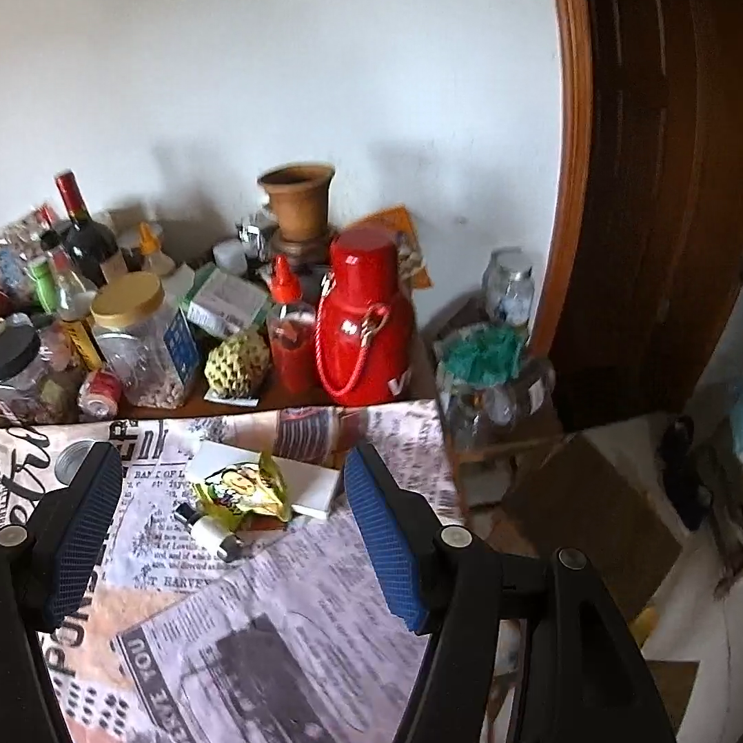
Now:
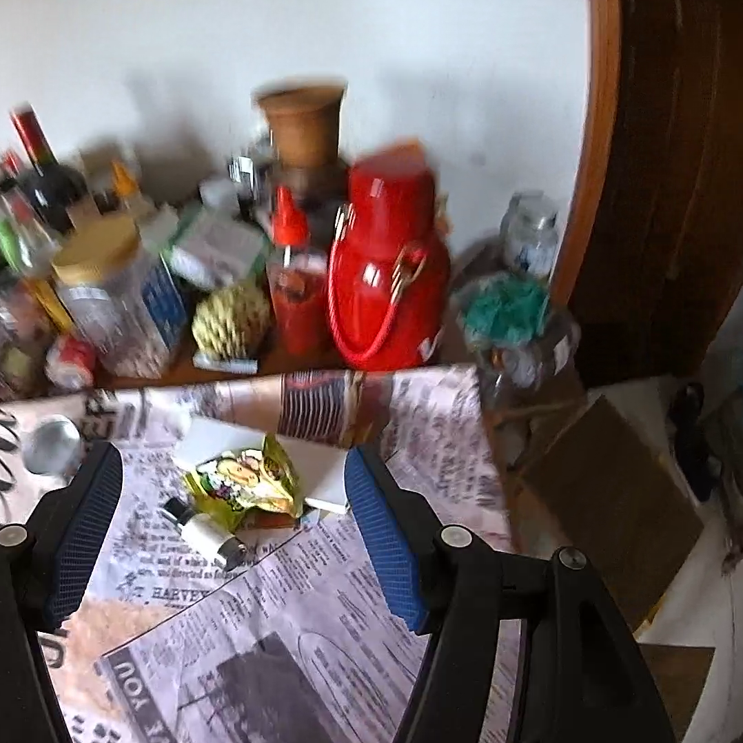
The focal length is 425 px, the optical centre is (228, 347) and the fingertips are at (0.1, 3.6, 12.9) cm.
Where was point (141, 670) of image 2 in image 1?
[151, 646]
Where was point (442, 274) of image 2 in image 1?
[406, 326]
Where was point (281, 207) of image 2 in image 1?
[279, 271]
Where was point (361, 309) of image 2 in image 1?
[341, 354]
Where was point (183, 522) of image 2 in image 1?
[192, 523]
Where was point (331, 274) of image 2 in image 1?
[318, 326]
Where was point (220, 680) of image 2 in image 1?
[217, 653]
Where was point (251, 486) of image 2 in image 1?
[249, 494]
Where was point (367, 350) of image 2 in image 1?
[344, 388]
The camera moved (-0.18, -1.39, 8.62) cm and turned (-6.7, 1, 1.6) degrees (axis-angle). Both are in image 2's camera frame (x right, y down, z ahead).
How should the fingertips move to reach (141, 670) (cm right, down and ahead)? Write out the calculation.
In image 1: (151, 646)
Lens distortion: too large to triangulate
Depth ≈ 25.4 cm
Right of the camera ≈ -6.7 cm
Down from the camera ≈ 25.1 cm
Offset = (right, down, depth) - fingertips = (-6.7, 25.1, 25.4) - (0.1, 3.6, 12.9) = (-6.8, 21.5, 12.5) cm
Between the fingers? no
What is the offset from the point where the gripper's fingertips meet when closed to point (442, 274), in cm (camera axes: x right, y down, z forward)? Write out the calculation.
In image 1: (406, 326)
Lens distortion: too large to triangulate
Depth ≈ 29.9 cm
Right of the camera ≈ 16.7 cm
Down from the camera ≈ -5.7 cm
Offset = (right, down, depth) - fingertips = (16.7, -5.7, 29.9) - (0.1, 3.6, 12.9) = (16.6, -9.3, 17.0) cm
Between the fingers? no
